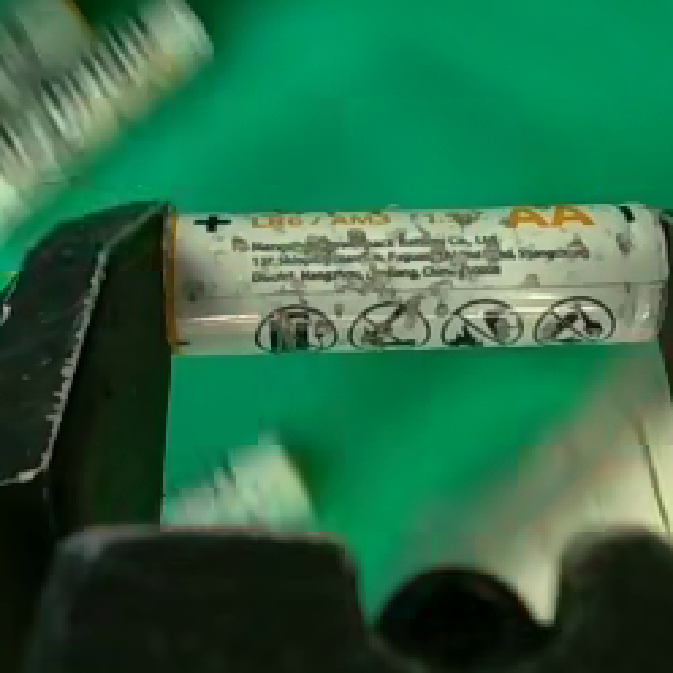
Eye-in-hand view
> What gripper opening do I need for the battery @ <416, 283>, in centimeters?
1.3cm
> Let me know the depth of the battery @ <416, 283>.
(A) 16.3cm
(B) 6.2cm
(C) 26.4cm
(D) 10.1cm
D
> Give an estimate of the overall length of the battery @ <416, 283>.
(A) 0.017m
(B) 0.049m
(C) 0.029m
B
